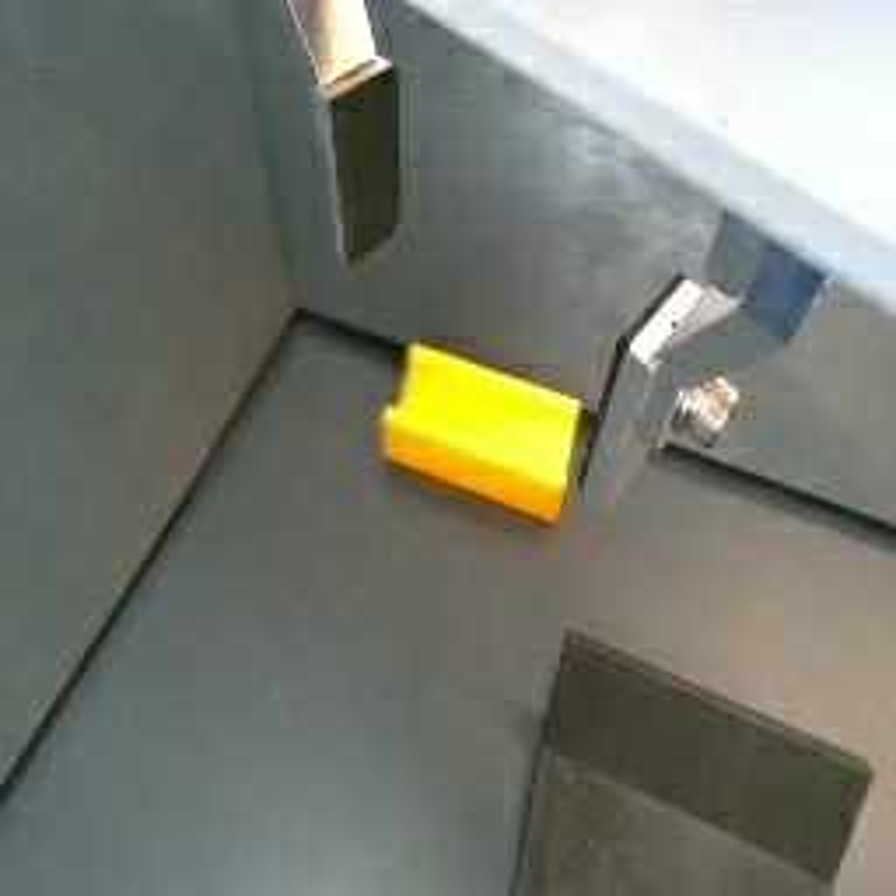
<question>What's the distance from my viewpoint to the yellow-orange block seen at (491,435)? (in centimetres)</question>
<answer>30.7 cm</answer>
<question>Tell me the actual length of the yellow-orange block seen at (491,435). (in centimetres)</question>
<answer>10.0 cm</answer>
